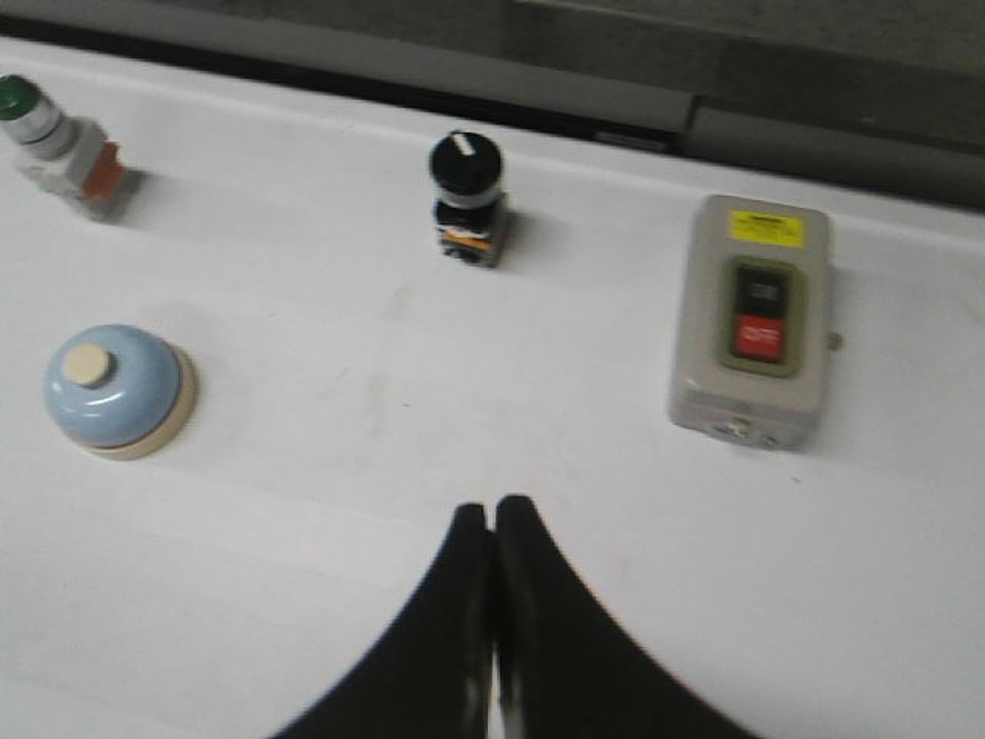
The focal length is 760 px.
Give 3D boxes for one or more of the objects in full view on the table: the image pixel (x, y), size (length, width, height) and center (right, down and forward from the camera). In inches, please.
gray switch box: [751, 350], [4.0, 2.3, 2.1], [4.5, -0.8, 13.8] in
blue round button: [108, 385], [2.1, 1.9, 1.7], [-6.7, 0.4, 13.8] in

